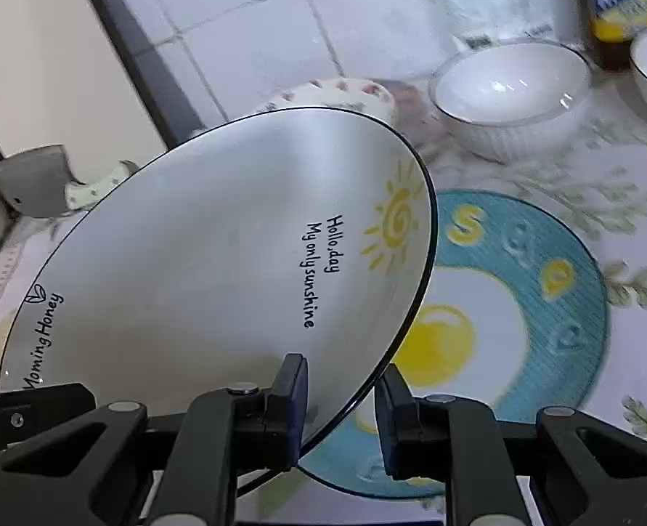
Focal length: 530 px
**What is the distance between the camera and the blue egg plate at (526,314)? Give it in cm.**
Approximately 29.2 centimeters.

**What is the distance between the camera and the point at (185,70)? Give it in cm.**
Approximately 57.7 centimeters.

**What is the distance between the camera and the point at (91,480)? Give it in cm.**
Approximately 6.6 centimeters.

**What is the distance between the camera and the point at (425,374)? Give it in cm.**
Approximately 29.4 centimeters.

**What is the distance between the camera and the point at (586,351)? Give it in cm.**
Approximately 24.1 centimeters.

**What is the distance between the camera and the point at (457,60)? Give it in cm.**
Approximately 40.5 centimeters.

